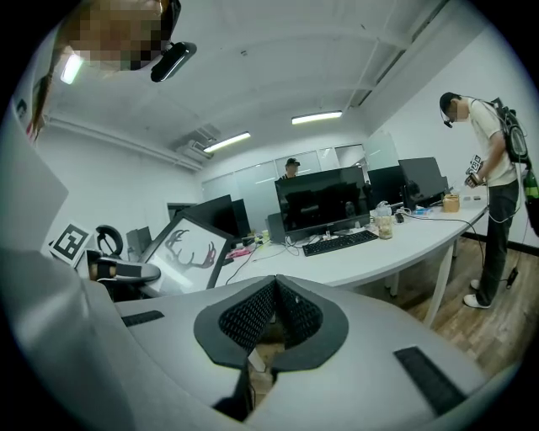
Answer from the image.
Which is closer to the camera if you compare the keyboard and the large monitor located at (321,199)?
the keyboard
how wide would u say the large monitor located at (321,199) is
34.5 cm
